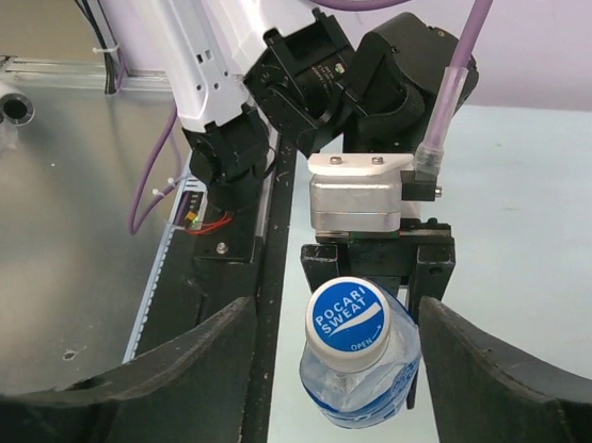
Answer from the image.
Can you tell how far the Pocari Sweat bottle is from the camera in m? No need to be exact. Return JSON. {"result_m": 0.14}
you're the gripper. is the blue label at (x=348, y=318) less than 0.03 metres from your fingertips? Return JSON. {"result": true}
